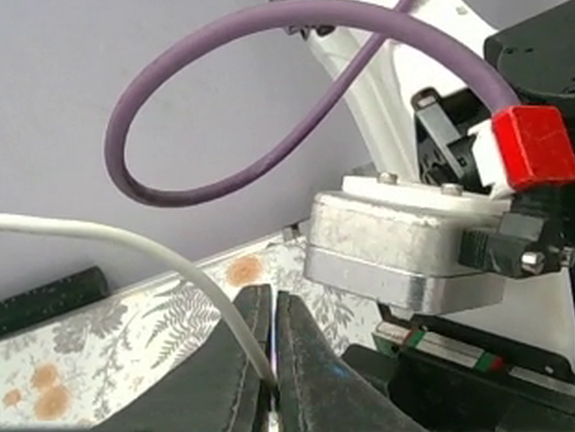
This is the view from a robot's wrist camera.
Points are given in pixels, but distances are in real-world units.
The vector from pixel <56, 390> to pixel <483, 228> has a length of 670 millimetres.
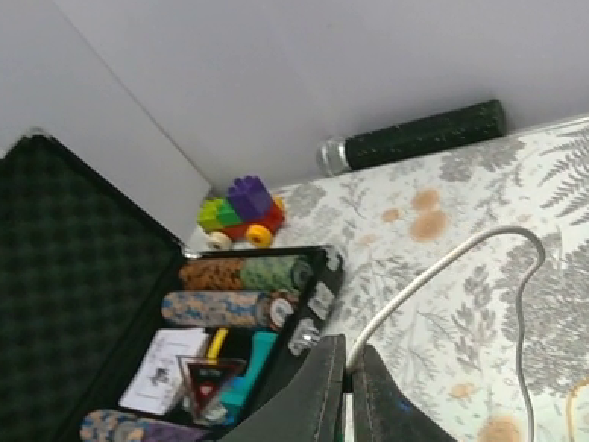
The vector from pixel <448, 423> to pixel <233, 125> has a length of 502 millimetres.
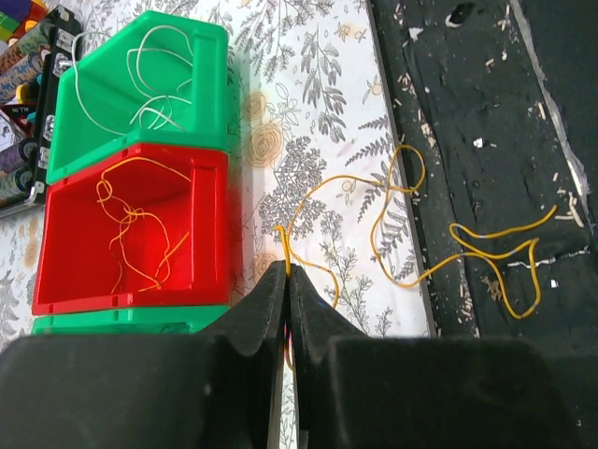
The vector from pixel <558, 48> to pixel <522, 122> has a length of 44 millimetres.
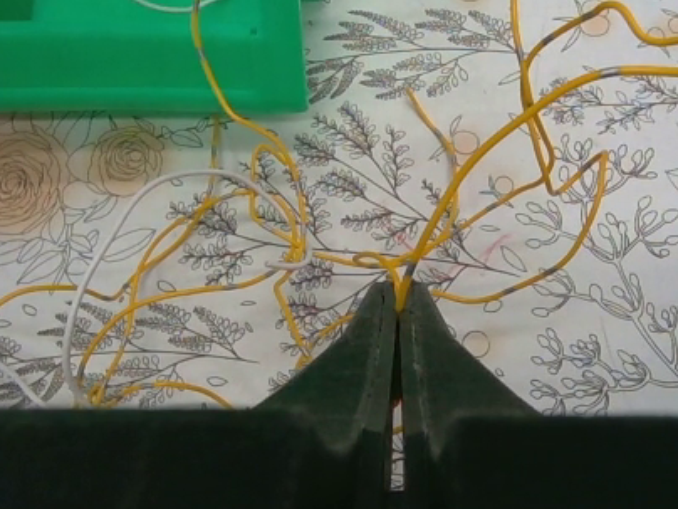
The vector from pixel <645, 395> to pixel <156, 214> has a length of 174 millimetres.
